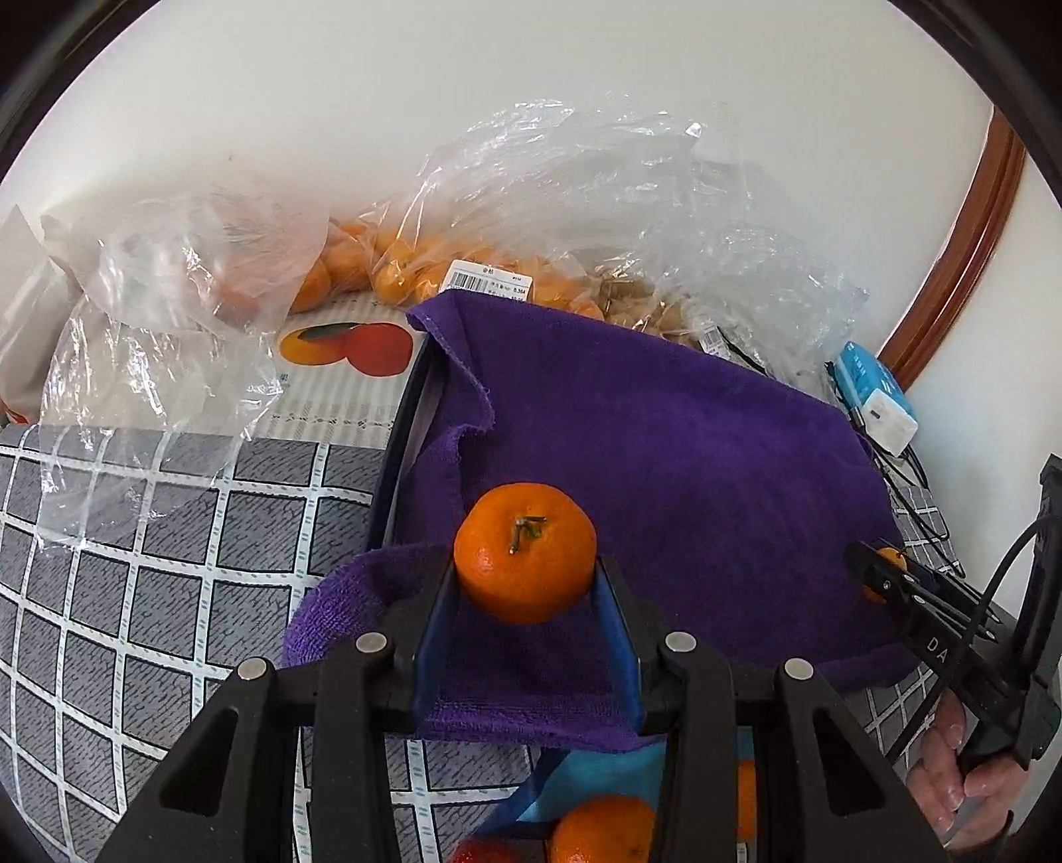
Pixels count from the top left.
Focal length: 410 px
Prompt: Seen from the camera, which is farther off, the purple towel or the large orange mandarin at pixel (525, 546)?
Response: purple towel

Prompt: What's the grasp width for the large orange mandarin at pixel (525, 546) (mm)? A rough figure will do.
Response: 36

